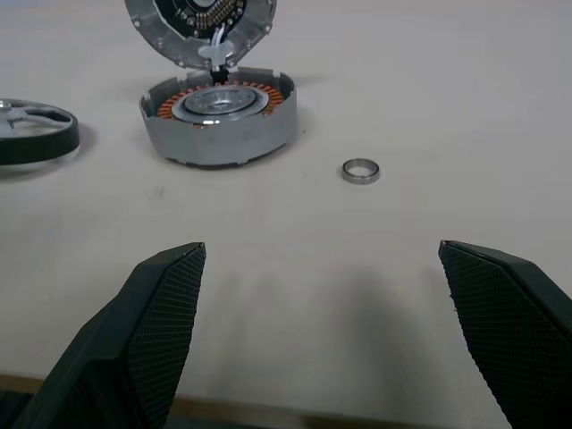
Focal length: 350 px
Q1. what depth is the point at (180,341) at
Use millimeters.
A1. 80 mm

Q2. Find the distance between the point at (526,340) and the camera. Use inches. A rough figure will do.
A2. 3 in

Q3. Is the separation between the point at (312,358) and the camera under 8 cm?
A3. no

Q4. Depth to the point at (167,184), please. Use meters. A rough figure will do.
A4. 0.20 m

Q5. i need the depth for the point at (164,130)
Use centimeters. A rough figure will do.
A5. 19 cm

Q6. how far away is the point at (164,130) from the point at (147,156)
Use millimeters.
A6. 38 mm

